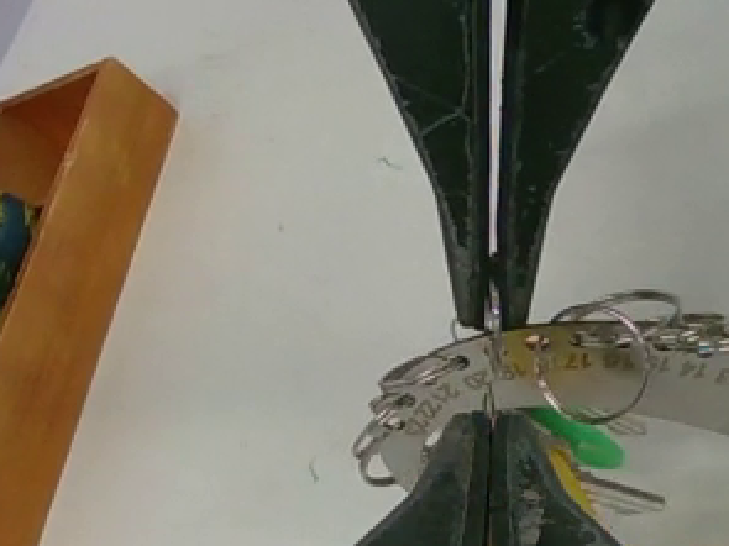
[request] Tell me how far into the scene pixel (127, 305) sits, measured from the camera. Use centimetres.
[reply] around 47.4 centimeters
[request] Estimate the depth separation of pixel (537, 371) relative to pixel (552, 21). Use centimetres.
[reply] around 5.5 centimeters
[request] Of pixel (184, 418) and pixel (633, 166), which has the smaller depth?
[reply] pixel (633, 166)
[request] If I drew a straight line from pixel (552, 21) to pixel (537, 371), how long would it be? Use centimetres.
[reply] around 7.5 centimeters
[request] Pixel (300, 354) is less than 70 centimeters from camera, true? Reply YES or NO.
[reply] YES
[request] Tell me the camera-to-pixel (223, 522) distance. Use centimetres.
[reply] around 36.4 centimeters
